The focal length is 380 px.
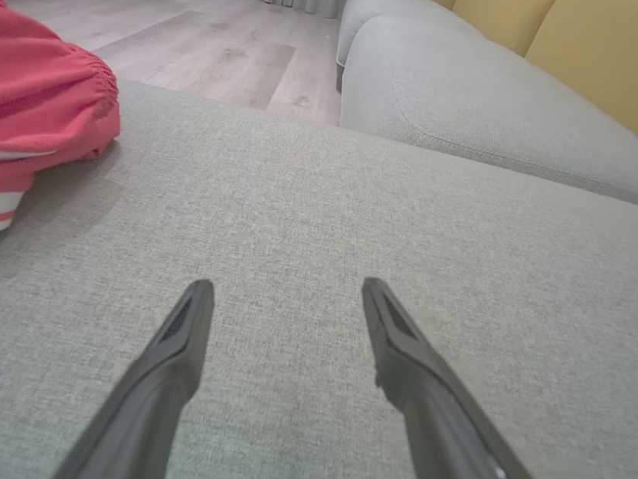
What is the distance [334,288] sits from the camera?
0.605ft

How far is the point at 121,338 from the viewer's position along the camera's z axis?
139 millimetres

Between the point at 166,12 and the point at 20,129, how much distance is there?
8.087ft

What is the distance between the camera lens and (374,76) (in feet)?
2.730

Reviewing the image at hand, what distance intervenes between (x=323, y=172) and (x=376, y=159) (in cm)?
6.4

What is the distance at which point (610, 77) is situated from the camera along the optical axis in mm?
1000

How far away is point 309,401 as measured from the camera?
0.456 feet

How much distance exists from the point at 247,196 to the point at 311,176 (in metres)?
0.056

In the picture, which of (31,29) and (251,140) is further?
(251,140)

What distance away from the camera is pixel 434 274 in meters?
0.210

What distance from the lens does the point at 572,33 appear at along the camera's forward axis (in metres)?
1.214

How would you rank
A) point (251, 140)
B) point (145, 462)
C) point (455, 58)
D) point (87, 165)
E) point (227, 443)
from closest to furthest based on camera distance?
point (145, 462) < point (227, 443) < point (87, 165) < point (251, 140) < point (455, 58)

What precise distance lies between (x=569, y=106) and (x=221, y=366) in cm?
84.0

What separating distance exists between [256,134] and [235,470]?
24.8 centimetres

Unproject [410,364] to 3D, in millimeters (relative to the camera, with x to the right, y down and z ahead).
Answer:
(18, 25, 76)

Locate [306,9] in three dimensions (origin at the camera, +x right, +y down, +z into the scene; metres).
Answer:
(-0.106, -1.933, 3.227)

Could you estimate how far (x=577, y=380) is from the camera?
17.6 cm

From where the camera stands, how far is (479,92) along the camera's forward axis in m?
0.678

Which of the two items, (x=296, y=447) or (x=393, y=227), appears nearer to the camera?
(x=296, y=447)

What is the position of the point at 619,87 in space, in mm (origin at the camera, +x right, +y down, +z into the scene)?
(729, -369, 965)

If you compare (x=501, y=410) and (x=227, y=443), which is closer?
(x=227, y=443)

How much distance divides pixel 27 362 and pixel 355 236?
0.546ft

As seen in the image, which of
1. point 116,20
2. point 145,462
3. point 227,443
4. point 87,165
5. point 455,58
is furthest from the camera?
point 116,20
